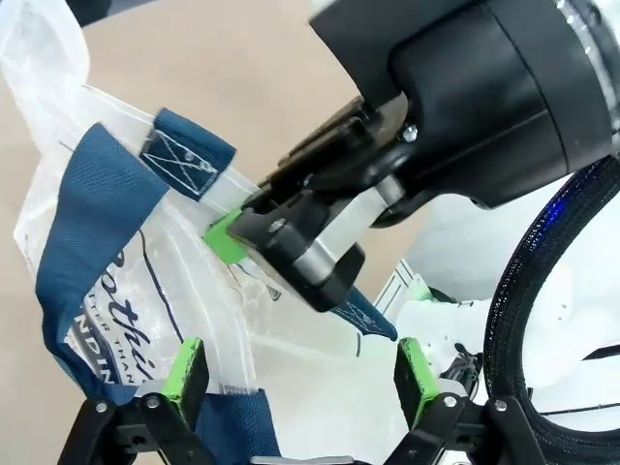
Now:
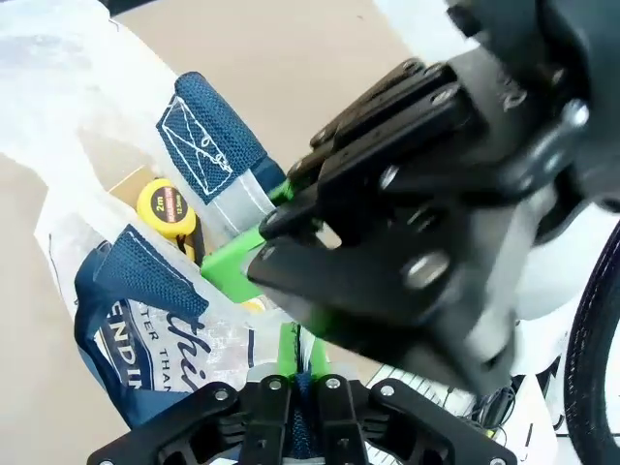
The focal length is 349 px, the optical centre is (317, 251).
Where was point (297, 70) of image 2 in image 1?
[246, 76]
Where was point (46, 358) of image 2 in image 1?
[25, 366]
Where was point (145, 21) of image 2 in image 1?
[103, 35]
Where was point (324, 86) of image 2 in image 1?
[271, 91]
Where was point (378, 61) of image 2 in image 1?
[322, 65]
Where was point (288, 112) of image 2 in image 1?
[238, 117]
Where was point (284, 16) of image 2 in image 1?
[232, 26]
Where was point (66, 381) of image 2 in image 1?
[45, 387]
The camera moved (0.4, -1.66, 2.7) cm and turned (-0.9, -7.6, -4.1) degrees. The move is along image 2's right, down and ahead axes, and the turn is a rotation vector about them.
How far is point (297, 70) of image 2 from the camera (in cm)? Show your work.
Same point in image 1: (246, 76)
Lens distortion: too large to triangulate
Depth: about 45.6 cm
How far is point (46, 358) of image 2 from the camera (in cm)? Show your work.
Same point in image 1: (25, 366)
Lens distortion: too large to triangulate
Depth: about 27.9 cm
